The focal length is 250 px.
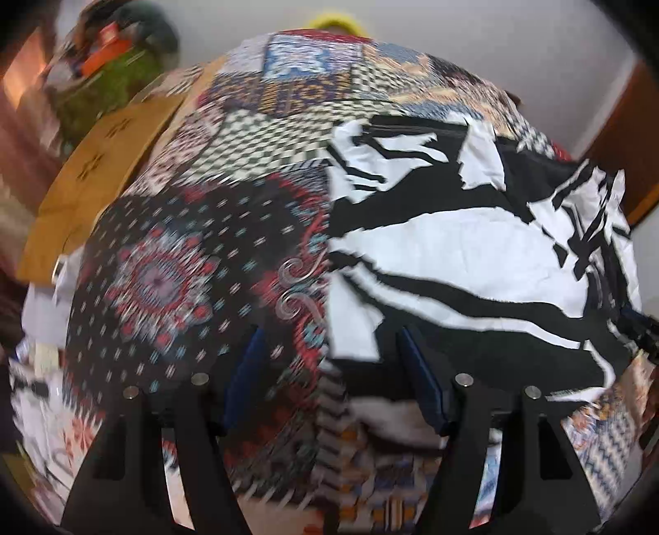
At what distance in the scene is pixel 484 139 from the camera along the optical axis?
187mm

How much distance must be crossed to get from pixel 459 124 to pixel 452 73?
43.6cm

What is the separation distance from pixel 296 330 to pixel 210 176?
193 mm

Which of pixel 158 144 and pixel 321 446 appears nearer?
pixel 321 446

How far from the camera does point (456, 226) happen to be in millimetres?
151

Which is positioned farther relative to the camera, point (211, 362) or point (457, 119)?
point (457, 119)

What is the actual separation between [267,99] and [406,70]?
1.075 ft

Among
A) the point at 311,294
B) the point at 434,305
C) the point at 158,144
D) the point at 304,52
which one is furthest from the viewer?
the point at 304,52

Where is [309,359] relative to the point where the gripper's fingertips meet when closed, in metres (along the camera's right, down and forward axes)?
(-0.011, 0.018, 0.005)

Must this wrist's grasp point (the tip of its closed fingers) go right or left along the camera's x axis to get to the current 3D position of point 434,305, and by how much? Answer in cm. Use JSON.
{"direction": "right", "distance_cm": 5.7}

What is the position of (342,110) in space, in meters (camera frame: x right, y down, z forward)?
(0.017, -0.212, 0.300)

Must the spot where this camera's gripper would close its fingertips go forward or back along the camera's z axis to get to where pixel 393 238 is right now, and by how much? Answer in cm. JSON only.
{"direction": "forward", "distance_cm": 2.2}

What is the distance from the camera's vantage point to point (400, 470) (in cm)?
8.8

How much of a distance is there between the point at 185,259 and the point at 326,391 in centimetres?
14.8

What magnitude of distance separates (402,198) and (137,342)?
0.222m

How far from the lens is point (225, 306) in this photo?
165 mm

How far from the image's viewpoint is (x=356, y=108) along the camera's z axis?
0.300m

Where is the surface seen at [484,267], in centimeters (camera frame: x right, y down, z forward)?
(9.7, 0.1, 13.7)

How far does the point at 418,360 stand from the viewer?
0.088 meters

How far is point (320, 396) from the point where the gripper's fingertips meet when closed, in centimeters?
3.5

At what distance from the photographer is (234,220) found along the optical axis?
0.200 meters

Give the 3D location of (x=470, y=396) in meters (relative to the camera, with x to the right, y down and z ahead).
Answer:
(0.045, 0.042, 0.064)

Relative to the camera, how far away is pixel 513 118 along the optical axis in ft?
0.891

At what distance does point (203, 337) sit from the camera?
155 millimetres

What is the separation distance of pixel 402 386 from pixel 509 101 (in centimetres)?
76.3

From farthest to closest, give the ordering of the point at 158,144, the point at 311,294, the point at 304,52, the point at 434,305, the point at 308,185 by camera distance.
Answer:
the point at 304,52
the point at 158,144
the point at 308,185
the point at 311,294
the point at 434,305
